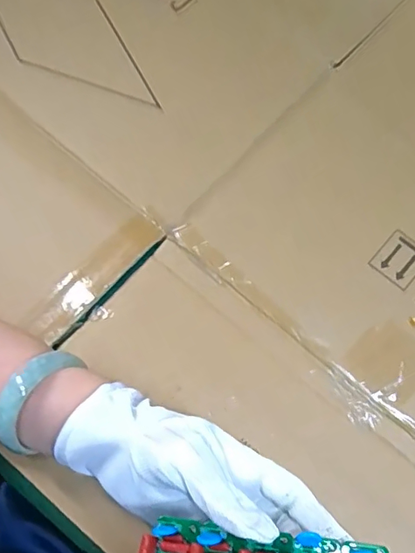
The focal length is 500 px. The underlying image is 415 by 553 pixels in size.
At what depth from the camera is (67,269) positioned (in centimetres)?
40.9

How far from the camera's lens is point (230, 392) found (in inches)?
14.04

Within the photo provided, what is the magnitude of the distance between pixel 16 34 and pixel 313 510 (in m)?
0.460

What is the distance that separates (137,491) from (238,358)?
5.01 inches

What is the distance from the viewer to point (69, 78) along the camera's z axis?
0.473m

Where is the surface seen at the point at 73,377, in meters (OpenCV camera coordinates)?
(-0.082, 0.065, 0.315)

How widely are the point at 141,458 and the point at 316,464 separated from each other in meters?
0.141

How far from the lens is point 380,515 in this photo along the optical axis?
12.54 inches

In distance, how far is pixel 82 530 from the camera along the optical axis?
32.7 centimetres

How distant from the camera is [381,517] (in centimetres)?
31.8

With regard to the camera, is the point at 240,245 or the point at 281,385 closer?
the point at 281,385

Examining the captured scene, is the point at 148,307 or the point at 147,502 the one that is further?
the point at 148,307

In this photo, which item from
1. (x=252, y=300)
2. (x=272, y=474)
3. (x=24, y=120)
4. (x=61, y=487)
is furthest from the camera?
(x=24, y=120)

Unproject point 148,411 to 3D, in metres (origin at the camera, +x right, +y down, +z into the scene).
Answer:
(-0.034, 0.081, 0.289)

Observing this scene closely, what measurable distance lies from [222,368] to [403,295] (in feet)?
0.491

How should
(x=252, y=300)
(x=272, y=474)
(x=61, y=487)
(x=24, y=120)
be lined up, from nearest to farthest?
(x=272, y=474) < (x=61, y=487) < (x=252, y=300) < (x=24, y=120)

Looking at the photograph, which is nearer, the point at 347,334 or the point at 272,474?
the point at 272,474

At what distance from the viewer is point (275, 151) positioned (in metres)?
0.437

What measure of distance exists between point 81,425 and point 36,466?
83mm

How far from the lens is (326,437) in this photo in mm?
341

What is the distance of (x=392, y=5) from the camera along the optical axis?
492mm

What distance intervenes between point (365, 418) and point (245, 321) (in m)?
0.115

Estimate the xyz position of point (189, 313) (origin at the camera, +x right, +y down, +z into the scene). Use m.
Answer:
(-0.013, 0.031, 0.384)
